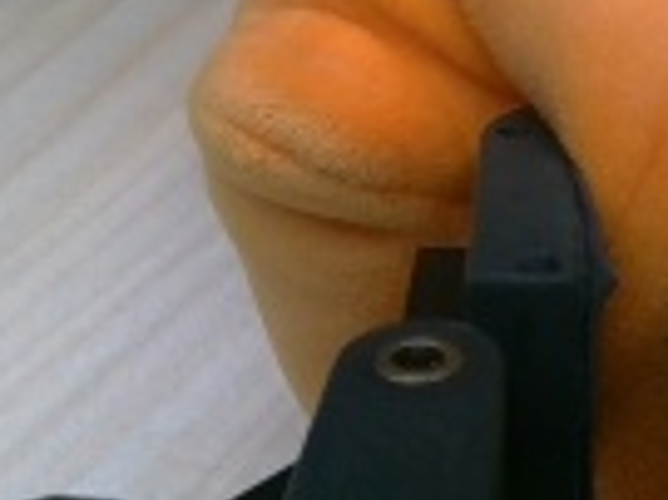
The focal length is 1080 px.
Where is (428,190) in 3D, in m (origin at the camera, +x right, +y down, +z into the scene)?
(0.009, -0.006, 0.103)

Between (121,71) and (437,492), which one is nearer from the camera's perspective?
(437,492)

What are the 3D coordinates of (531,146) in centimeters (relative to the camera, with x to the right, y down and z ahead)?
(1.8, -0.9, 9.4)

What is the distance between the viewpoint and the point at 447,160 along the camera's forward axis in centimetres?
10.3

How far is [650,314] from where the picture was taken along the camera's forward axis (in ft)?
0.300

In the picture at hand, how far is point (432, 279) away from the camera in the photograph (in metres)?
0.091

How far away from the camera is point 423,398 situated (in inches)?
2.67

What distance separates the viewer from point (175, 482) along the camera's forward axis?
0.178m

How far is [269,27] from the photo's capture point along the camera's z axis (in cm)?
10.9

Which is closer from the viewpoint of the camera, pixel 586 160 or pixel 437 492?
pixel 437 492

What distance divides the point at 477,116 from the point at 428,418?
0.045 metres

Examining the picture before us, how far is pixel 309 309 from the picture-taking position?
0.396ft

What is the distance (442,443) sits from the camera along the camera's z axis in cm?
6.4

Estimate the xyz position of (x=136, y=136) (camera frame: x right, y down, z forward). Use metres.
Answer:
(-0.037, -0.022, 0.215)

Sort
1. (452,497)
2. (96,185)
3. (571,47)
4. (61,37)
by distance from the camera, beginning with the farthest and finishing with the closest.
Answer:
(61,37)
(96,185)
(571,47)
(452,497)

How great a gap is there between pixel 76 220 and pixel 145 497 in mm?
55

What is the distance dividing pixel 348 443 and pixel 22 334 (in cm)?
14.0

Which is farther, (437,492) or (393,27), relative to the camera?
(393,27)

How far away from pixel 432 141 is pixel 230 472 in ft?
0.300

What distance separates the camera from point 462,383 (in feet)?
0.225

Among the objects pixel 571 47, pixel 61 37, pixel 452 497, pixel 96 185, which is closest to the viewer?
pixel 452 497

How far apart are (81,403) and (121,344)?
1.1cm

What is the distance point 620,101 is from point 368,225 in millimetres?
30
